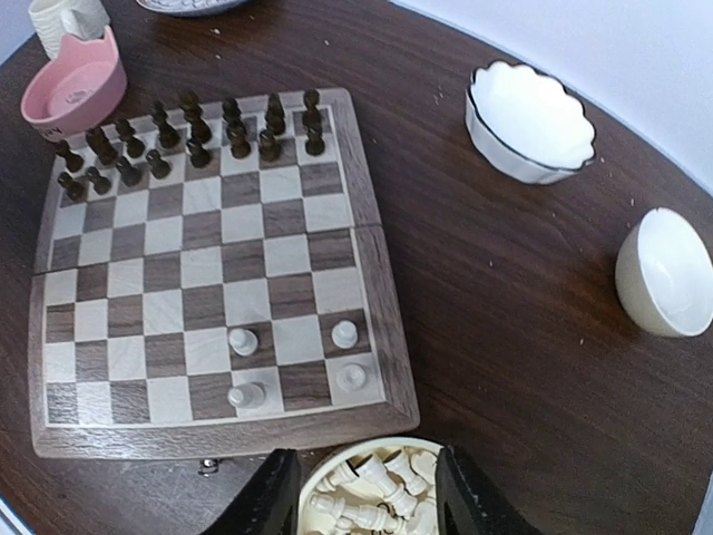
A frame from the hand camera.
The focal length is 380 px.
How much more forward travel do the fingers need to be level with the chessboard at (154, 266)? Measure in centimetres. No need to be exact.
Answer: 16 centimeters
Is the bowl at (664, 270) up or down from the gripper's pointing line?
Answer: Down
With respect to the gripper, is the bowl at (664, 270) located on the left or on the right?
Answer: Right
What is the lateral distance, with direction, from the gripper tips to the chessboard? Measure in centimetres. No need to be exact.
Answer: Left 15 centimeters
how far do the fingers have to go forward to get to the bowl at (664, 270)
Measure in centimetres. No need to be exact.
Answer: 20 centimeters
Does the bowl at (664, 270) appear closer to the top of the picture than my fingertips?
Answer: Yes
